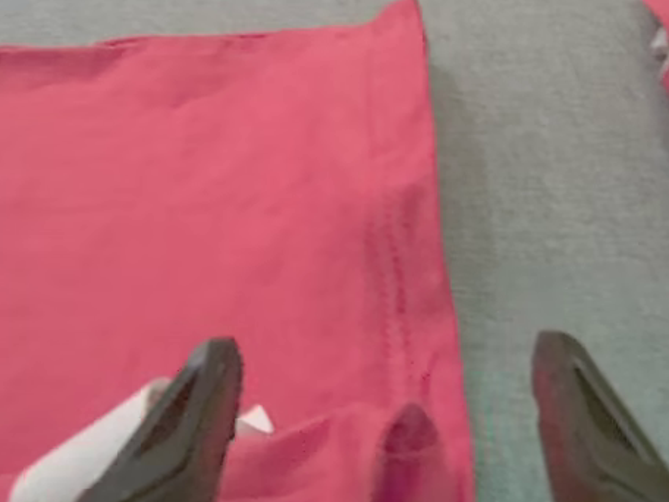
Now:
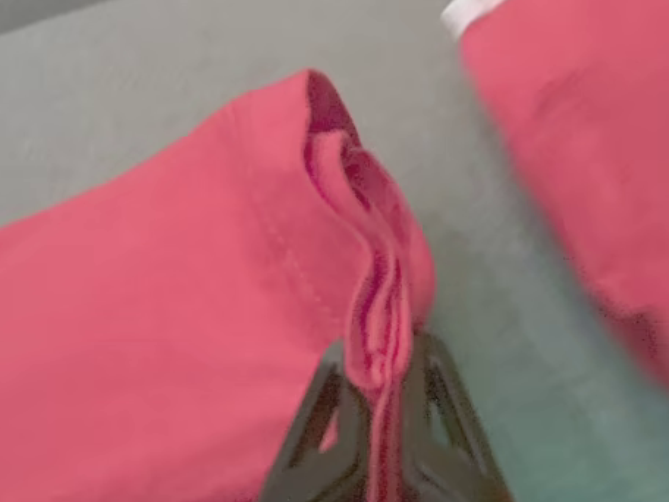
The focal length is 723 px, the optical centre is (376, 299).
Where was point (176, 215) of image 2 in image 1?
[401, 61]
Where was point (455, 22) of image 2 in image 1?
out of view
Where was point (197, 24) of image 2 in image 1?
out of view
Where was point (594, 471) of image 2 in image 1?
out of view
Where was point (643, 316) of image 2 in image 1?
out of view
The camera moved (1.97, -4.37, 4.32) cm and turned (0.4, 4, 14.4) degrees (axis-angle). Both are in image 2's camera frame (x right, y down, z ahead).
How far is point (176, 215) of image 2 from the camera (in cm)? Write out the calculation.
In image 1: (401, 61)
Lens distortion: small
Corrected for the turn = (401, 61) rotated by (-0.4, -4, -14.4) degrees = (292, 73)
Shift in y = 73 − 215 = -142 px
Pixels from centre = 73 − 299 = -226 px
Depth = (focal length × move down − pixels from centre × move ahead) / shift = (723 × (-4.37) − (-226) × 4.32) / (-142) = (-3159.51 − (-976.32)) / (-142) = -2183.19 / (-142) = 15.4 cm
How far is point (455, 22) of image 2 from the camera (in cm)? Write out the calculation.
In image 1: out of view, so can't triangulate
Depth by eye ≈ 19.8 cm
